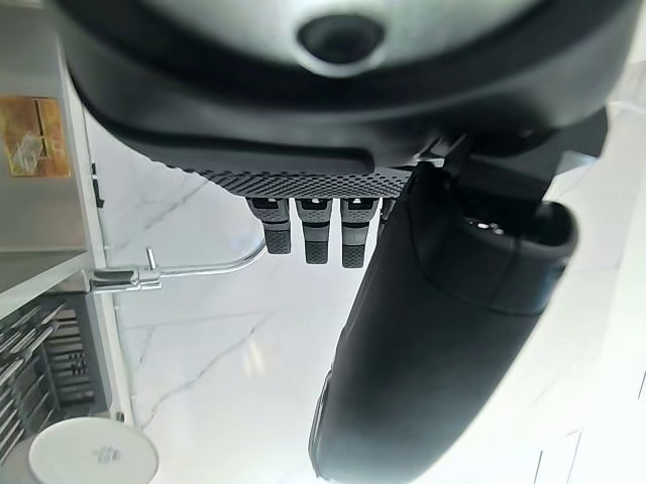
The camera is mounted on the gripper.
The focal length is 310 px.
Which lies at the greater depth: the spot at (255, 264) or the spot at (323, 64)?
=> the spot at (255, 264)
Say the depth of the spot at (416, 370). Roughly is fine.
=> 2 inches
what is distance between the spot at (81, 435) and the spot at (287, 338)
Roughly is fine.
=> 16 inches
